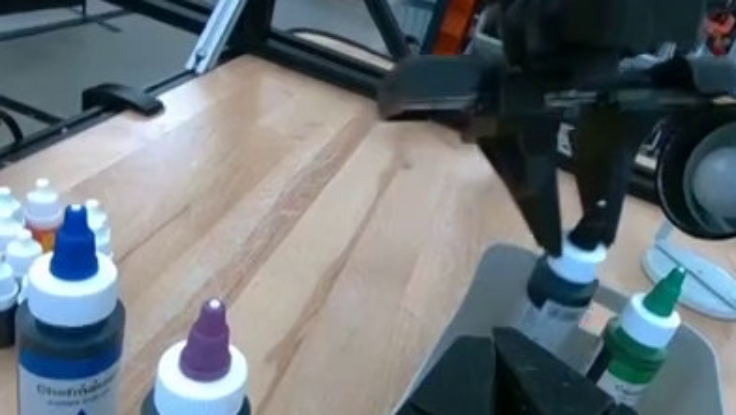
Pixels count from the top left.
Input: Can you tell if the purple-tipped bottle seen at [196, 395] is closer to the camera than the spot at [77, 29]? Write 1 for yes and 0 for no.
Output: 1
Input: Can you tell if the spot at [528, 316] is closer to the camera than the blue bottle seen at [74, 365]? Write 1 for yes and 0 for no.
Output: 0
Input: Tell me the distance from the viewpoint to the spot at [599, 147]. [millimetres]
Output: 303 millimetres.
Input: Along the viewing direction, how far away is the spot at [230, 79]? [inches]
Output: 26.5 inches.
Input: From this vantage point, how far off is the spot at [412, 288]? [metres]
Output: 0.427 metres.
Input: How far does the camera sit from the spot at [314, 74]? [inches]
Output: 29.6 inches.
